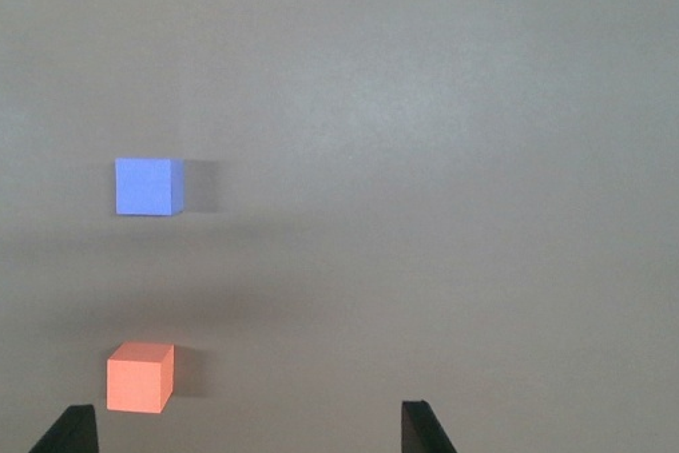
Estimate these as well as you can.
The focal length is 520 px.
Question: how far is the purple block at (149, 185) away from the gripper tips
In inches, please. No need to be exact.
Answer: 17 inches

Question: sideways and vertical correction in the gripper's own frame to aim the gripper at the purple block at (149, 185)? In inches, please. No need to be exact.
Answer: left by 5 inches; up by 2 inches

